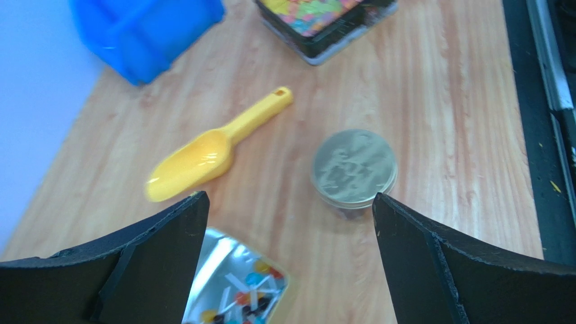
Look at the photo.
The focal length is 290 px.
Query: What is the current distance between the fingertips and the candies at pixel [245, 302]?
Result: 21.7 centimetres
